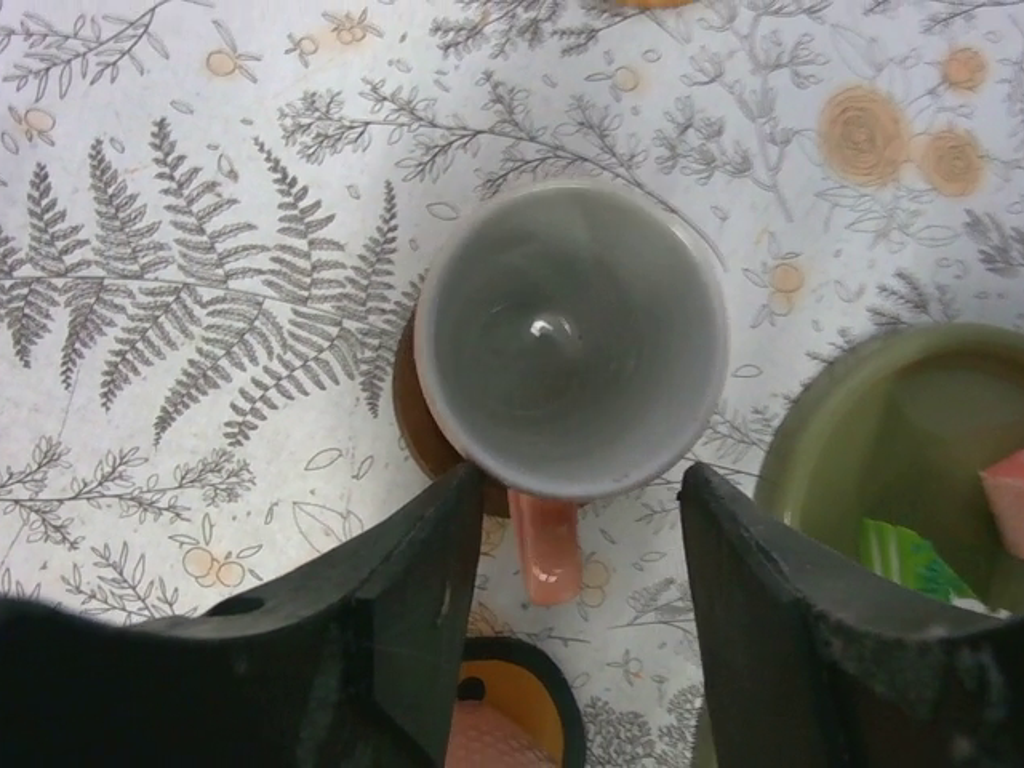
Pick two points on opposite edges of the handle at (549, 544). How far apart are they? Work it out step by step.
Physical size ≈ 1.4 cm
Opposite edges: (519, 548), (578, 542)
Size in the image = √((578 - 519)² + (548 - 542)²) = 59 px
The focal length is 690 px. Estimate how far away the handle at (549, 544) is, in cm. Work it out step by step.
Distance from the camera = focal length × physical size / size in the image = 690 × 1.4 / 59 = 16.4 cm
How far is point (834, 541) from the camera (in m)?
0.26
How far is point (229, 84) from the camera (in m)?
0.22
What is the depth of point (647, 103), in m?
0.25
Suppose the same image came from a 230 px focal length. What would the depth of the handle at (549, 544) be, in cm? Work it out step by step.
Distance from the camera = focal length × physical size / size in the image = 230 × 1.4 / 59 = 5.5 cm
